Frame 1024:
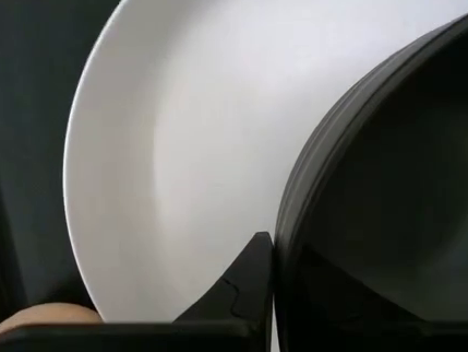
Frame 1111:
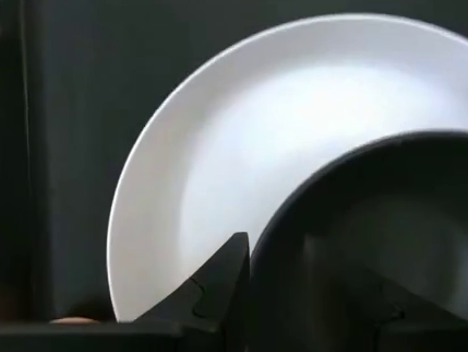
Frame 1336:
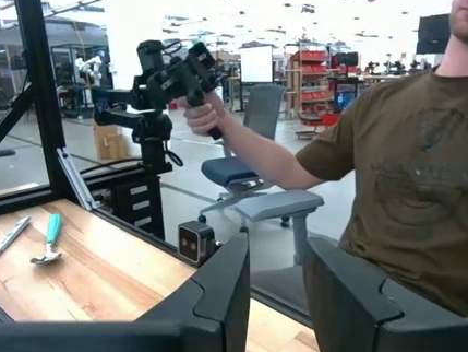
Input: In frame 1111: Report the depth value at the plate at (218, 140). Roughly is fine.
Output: around 226 millimetres
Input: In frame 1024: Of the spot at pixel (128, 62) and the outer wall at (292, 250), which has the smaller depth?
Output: the outer wall at (292, 250)
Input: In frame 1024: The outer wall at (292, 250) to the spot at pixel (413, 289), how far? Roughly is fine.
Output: around 92 millimetres
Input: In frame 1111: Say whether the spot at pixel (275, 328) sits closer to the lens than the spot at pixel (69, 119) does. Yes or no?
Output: yes
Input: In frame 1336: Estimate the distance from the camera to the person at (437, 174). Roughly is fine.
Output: around 484 millimetres
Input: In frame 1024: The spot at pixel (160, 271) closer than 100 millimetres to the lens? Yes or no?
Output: no
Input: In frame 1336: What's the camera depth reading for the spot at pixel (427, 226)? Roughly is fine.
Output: around 492 millimetres
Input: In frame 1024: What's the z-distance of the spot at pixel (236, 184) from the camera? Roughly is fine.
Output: around 195 millimetres
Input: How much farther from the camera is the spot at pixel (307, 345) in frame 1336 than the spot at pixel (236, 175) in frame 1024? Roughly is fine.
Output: 135 millimetres
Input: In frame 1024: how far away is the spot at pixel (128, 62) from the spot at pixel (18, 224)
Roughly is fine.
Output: around 121 millimetres
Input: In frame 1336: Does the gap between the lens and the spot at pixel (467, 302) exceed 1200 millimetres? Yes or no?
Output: no
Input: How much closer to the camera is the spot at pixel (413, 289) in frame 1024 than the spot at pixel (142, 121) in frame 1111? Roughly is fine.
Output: 100 millimetres
